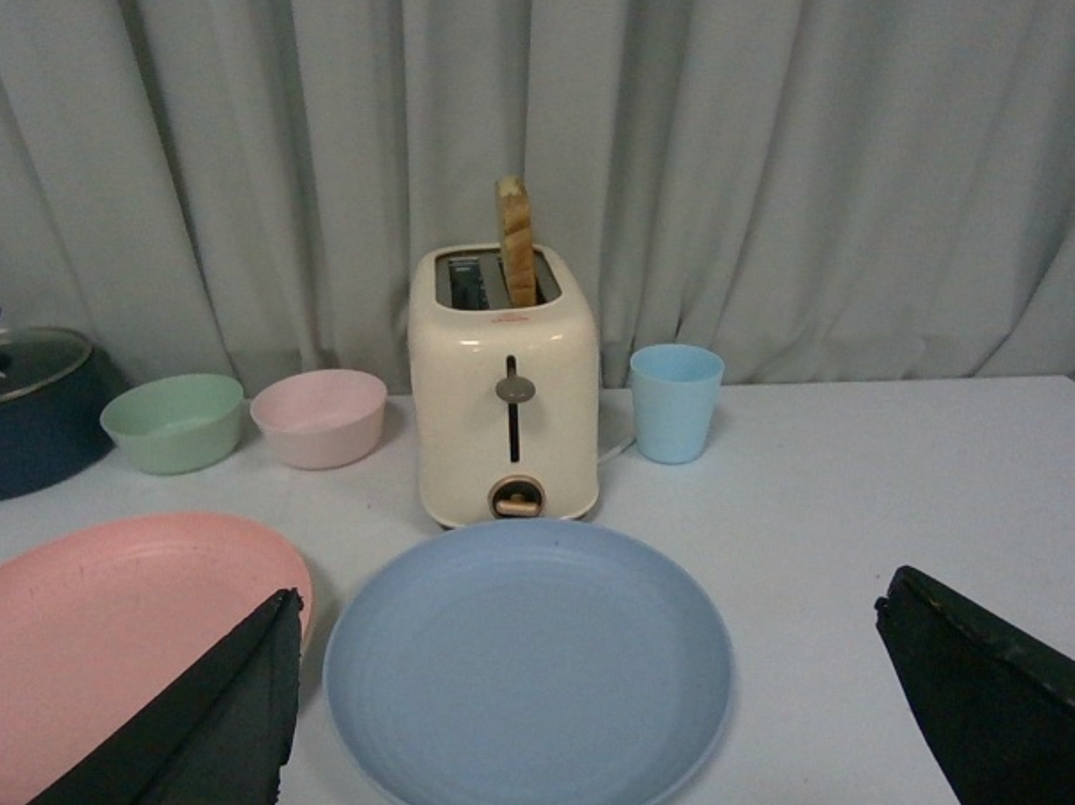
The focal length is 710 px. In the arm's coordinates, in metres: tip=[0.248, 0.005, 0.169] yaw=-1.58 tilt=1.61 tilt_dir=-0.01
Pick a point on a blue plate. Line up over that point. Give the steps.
Blue plate: at (529, 675)
Going straight down, the gripper lands: below the image
Error right in the image ~ -0.002 m
Error up in the image ~ 0.219 m
Image right, in the arm's axes = (cos(yaw), sin(yaw)) = (cos(-1.58), sin(-1.58)) = (-0.009, -1.000)
Image up, in the arm's axes = (-sin(yaw), cos(yaw)) = (1.000, -0.009)
Move = error right * image right + error up * image up = -0.002 * (-0.009, -1.000) + 0.219 * (1.000, -0.009) = (0.219, 0.000) m
Target = tip + move = (0.248, 0.005) + (0.219, 0.000) = (0.467, 0.005) m
Length of the move = sqrt(0.219**2 + 0.000**2) = 0.219 m
Lined up before the move (within 0.02 m)? 0.219 >= 0.02, so no
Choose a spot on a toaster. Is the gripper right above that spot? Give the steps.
Toaster: at (506, 375)
Going straight down, the gripper lands: below the image
Error right in the image ~ -0.011 m
Error up in the image ~ 0.338 m
Image right, in the arm's axes = (cos(yaw), sin(yaw)) = (cos(-1.58), sin(-1.58)) = (-0.009, -1.000)
Image up, in the arm's axes = (-sin(yaw), cos(yaw)) = (1.000, -0.009)
Move = error right * image right + error up * image up = -0.011 * (-0.009, -1.000) + 0.338 * (1.000, -0.009) = (0.338, 0.008) m
Target = tip + move = (0.248, 0.005) + (0.338, 0.008) = (0.586, 0.013) m
Length of the move = sqrt(0.338**2 + 0.008**2) = 0.338 m
Lined up (within 0.02 m)? 0.338 >= 0.02, so no
